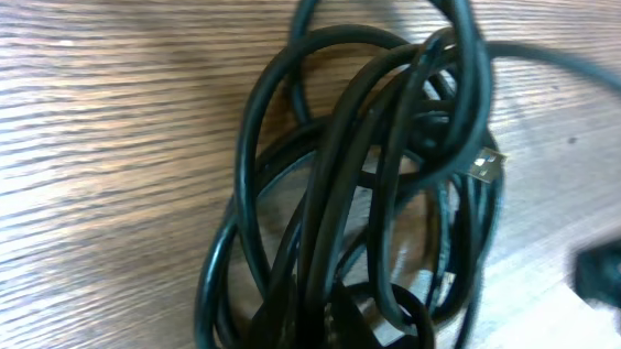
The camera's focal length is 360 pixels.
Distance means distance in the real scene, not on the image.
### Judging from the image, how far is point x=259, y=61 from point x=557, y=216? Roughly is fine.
about 22 cm

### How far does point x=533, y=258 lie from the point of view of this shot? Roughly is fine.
about 23 cm

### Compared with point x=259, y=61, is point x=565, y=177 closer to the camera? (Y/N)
N

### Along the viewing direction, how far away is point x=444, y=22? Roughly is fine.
about 15 cm

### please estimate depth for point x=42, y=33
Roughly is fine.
about 9 cm

